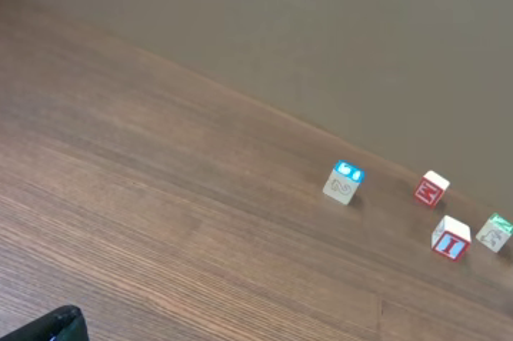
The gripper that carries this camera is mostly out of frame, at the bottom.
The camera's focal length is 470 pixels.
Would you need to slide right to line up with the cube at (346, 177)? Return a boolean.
True

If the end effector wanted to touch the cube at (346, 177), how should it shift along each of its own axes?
0.030 m to the right, then 0.150 m down, then 0.358 m forward

